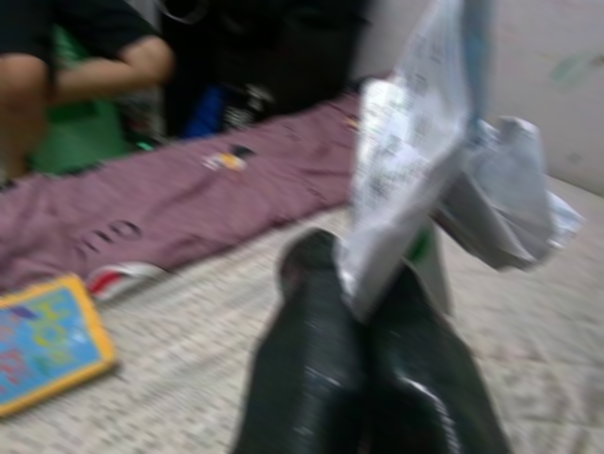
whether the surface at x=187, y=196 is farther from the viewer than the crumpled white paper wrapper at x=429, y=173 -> yes
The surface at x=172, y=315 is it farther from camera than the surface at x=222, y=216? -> no
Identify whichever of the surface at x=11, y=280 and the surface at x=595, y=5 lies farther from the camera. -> surface at x=595, y=5
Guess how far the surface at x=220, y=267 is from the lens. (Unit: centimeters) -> 67.4
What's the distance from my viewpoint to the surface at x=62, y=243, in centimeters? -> 60.2
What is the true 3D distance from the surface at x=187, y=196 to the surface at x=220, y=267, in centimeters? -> 19.0
